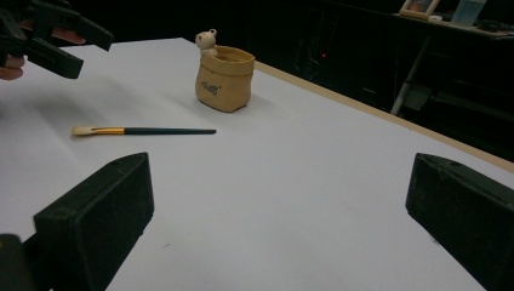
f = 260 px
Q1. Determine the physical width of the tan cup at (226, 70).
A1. 7.8 cm

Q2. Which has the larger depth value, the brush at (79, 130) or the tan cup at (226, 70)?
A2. the tan cup

